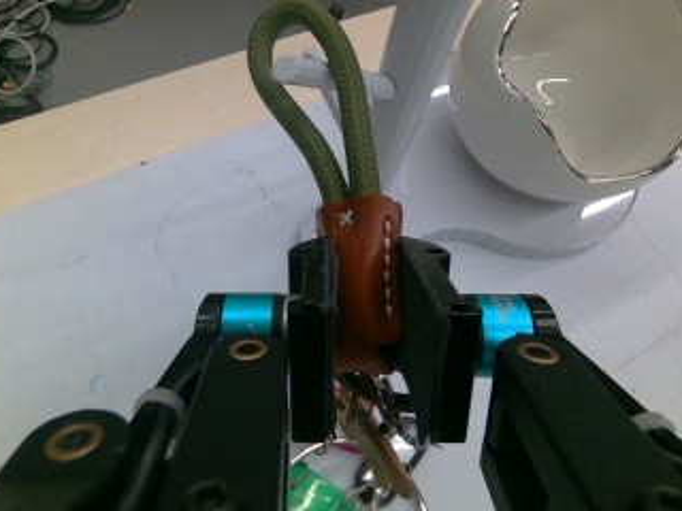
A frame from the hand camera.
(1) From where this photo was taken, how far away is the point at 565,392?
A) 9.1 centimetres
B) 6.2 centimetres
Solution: B) 6.2 centimetres
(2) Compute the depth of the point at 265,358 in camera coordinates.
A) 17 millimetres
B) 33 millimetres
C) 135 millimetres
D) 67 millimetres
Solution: D) 67 millimetres
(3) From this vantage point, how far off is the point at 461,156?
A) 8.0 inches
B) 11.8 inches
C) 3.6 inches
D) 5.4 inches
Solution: B) 11.8 inches
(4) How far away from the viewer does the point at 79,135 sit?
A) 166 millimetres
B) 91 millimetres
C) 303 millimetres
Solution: C) 303 millimetres
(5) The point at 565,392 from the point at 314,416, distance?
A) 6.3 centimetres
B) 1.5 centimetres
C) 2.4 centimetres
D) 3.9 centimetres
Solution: D) 3.9 centimetres
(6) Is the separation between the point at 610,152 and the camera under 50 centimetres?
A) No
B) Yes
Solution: B) Yes
